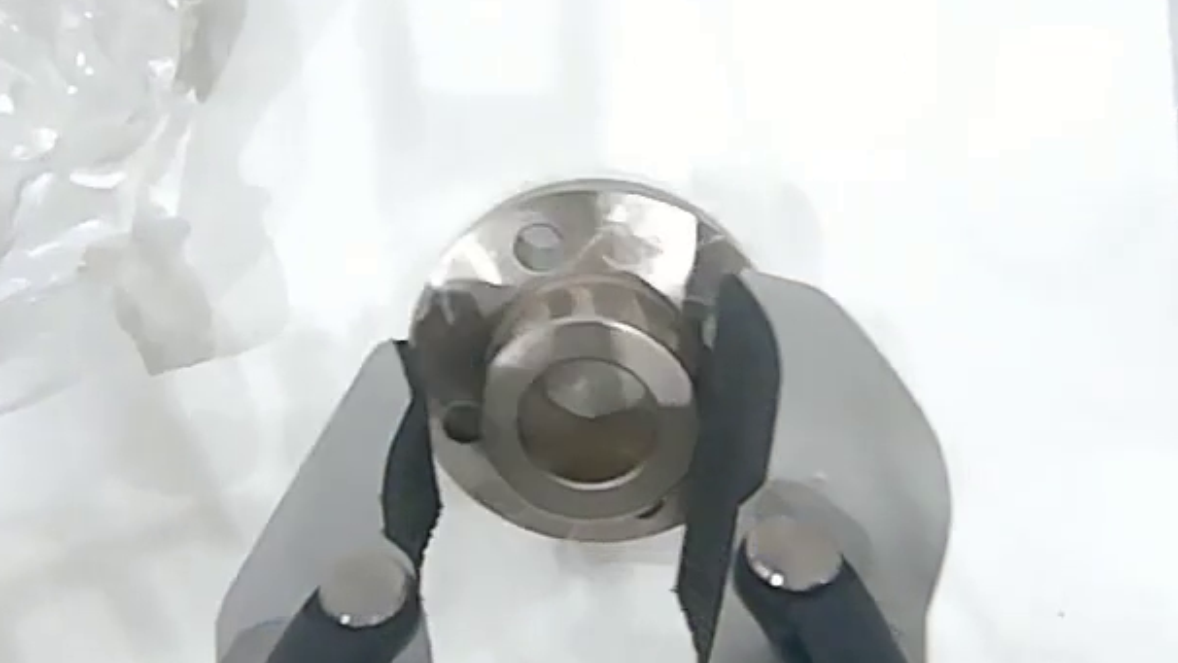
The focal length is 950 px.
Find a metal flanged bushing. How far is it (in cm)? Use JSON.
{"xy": [560, 323], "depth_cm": 11.7}
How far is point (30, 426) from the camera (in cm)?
11.3
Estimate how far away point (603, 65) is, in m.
0.130
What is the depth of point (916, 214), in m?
0.135
